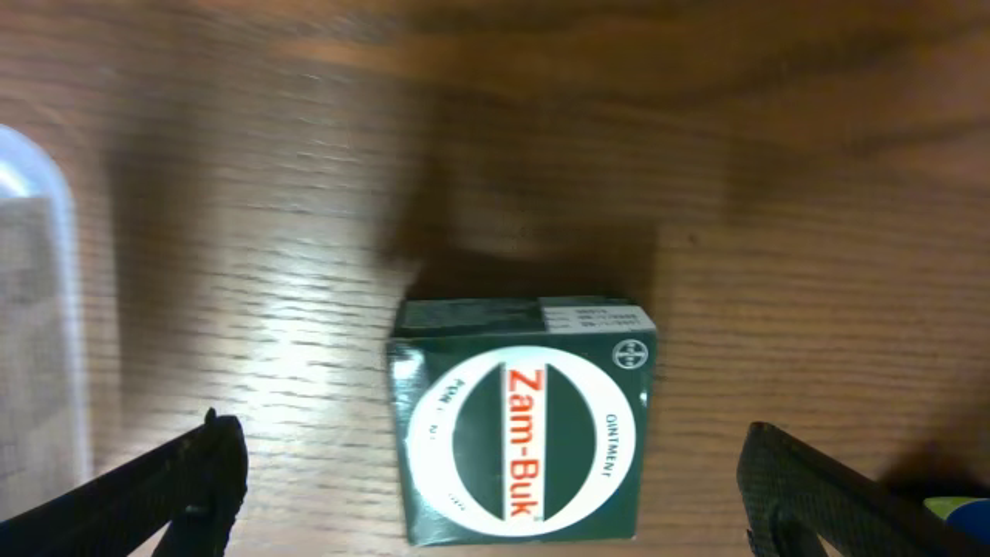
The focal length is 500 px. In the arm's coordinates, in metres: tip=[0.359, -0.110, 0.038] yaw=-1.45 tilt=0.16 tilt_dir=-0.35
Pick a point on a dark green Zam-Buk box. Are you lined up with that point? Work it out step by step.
Dark green Zam-Buk box: pixel (520, 372)
Spot straight below the gripper: (482, 394)
Gap right in the picture ≈ 0.009 m
Gap up in the picture ≈ 0.006 m
Picture right, in the arm's axes = (cos(yaw), sin(yaw)) = (cos(-1.45), sin(-1.45)) = (0.121, -0.993)
Picture up, in the arm's axes = (-sin(yaw), cos(yaw)) = (0.993, 0.121)
Move = gap right × picture right + gap up × picture up = 0.009 × (0.121, -0.993) + 0.006 × (0.993, 0.121) = (0.007, -0.008) m
Target = tip + move = (0.359, -0.110) + (0.007, -0.008) = (0.366, -0.118) m
Distance to move = √(0.007² + (-0.008)²) = 0.011 m
Lined up (within 0.02 m)? 0.011 < 0.02, so yes
